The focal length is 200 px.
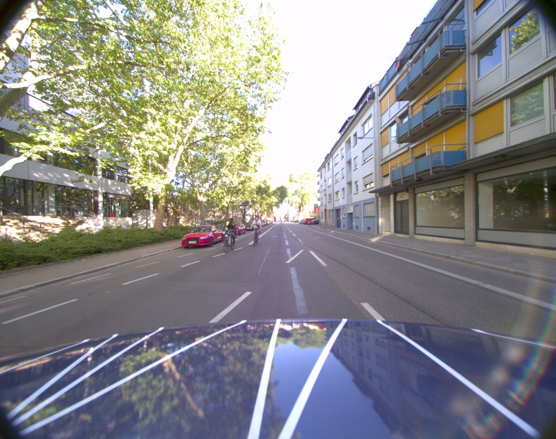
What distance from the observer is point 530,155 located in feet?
21.5

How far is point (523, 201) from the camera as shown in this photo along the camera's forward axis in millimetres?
12686

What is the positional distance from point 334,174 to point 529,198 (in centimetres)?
2170

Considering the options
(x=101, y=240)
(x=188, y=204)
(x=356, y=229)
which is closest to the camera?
(x=101, y=240)

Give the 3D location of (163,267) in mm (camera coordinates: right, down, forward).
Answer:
(-4546, 1810, 7669)

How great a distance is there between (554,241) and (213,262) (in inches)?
467

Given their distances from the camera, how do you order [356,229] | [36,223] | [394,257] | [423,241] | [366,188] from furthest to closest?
[356,229] → [366,188] → [36,223] → [423,241] → [394,257]

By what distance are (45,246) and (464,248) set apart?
18905 mm

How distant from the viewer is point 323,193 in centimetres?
4073

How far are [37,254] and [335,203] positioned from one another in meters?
30.8

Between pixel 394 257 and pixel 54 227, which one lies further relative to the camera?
pixel 54 227

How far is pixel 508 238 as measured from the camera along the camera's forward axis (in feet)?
24.8

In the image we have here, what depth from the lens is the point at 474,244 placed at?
8.85 metres

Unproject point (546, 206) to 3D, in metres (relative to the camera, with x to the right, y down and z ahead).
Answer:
(17.31, -0.98, 12.66)

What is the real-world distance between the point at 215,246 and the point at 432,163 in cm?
1319

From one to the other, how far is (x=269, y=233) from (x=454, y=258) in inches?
708

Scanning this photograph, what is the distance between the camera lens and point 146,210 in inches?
1454

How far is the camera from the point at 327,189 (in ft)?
122

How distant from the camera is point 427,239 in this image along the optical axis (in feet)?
38.6

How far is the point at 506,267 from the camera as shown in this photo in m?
6.06

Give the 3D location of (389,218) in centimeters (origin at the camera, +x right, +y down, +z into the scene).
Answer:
(955, -31, 1688)

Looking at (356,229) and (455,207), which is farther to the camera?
(356,229)

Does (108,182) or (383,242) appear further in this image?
(108,182)
